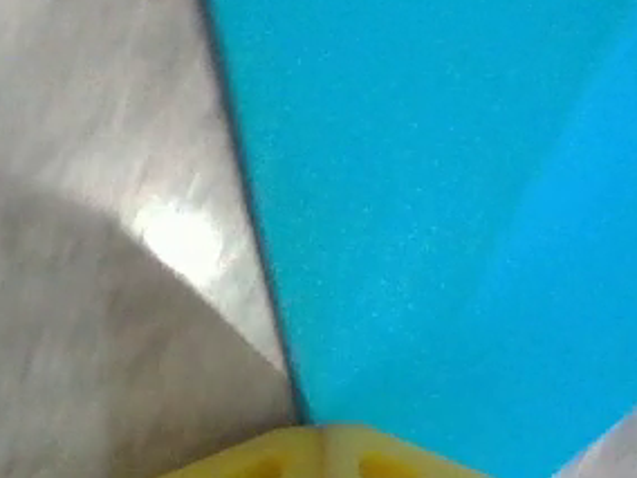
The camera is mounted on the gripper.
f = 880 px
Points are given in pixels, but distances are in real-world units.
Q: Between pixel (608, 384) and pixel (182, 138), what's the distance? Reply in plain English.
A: Measured in 3D, the distance from pixel (608, 384) to pixel (182, 138) is 9.0 centimetres.
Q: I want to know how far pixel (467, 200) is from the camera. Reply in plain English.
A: The z-distance from the camera to pixel (467, 200) is 9.8 centimetres.
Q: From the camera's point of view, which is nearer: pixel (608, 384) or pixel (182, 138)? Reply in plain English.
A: Of pixel (608, 384) and pixel (182, 138), the lower depth value goes to pixel (182, 138).
